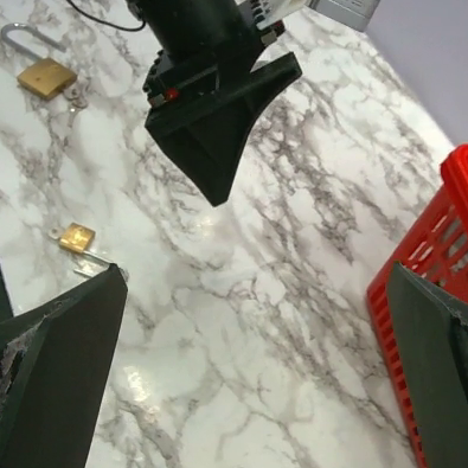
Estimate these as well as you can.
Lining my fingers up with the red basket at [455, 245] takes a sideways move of 6.5 inches right.
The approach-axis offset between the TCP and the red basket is 6.3 inches.
